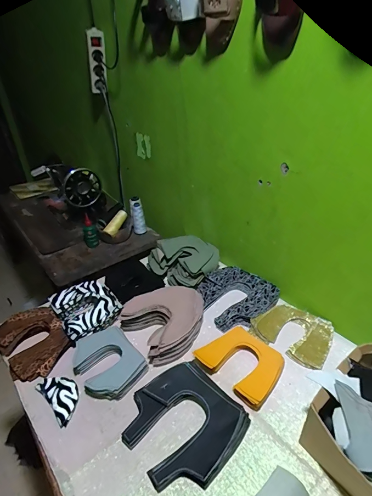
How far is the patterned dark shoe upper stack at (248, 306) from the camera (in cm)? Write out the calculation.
Endpoints: (216, 327), (272, 283)
Actual size ~ 18.3 cm
Size in pixels = sqrt((272 - 216)**2 + (327 - 283)**2) = 71 px
Focal length ~ 310 px
Distance = focal length * actual size / size in pixels = 310 * 18.3 / 71 = 79.9 cm
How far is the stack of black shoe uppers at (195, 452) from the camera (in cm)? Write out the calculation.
Endpoints: (236, 401), (156, 490)
Actual size ~ 21.1 cm
Size in pixels = sqrt((236 - 156)**2 + (490 - 401)**2) = 120 px
Distance = focal length * actual size / size in pixels = 310 * 21.1 / 120 = 54.5 cm
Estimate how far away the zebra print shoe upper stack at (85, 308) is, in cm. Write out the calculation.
Endpoints: (64, 330), (121, 303)
Actual size ~ 15.9 cm
Size in pixels = sqrt((121 - 64)**2 + (330 - 303)**2) = 63 px
Distance = focal length * actual size / size in pixels = 310 * 15.9 / 63 = 78.2 cm
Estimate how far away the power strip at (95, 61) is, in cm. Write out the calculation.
Endpoints: (94, 27), (100, 94)
Actual size ~ 21.7 cm
Size in pixels = sqrt((100 - 94)**2 + (94 - 27)**2) = 67 px
Distance = focal length * actual size / size in pixels = 310 * 21.7 / 67 = 100.4 cm
